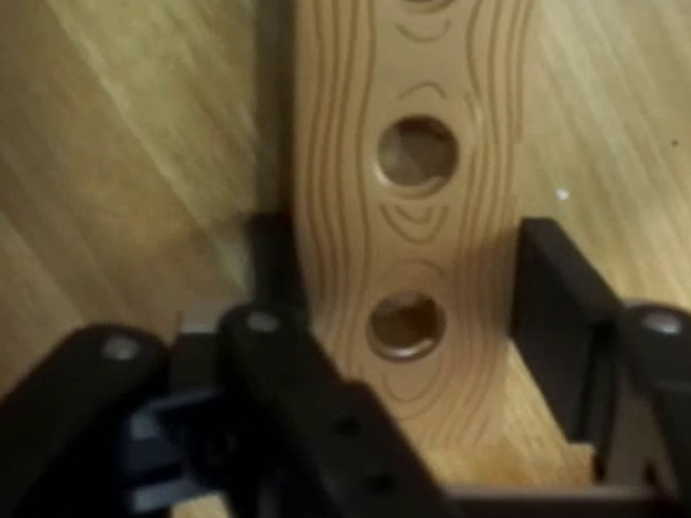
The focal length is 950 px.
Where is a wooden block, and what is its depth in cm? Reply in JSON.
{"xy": [421, 65], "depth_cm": 14.4}
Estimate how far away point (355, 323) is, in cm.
15.7
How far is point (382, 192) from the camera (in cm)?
15.1
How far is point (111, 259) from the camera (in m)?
0.166
